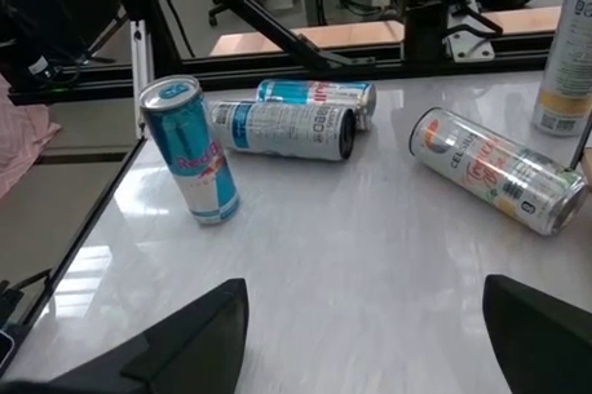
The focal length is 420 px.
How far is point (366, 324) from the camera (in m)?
0.33
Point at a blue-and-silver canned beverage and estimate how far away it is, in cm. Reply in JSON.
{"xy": [314, 92], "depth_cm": 46.3}
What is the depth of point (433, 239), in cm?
37.4
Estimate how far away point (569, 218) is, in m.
0.35
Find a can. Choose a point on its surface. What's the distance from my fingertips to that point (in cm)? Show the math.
Where the fingertips would meet: at (365, 300), depth ≈ 10.9 cm
Can: at (506, 173), depth ≈ 34.9 cm
Forward = object depth - fingertip depth = 34.9 - 10.9 = 24.0 cm
Right of the fingertips ≈ 14.1 cm
Down from the fingertips ≈ -6.5 cm
Distance = sqrt(forward^2 + right^2 + down^2) = sqrt(24.0^2 + 14.1^2 + (-6.5)^2) = 28.6 cm
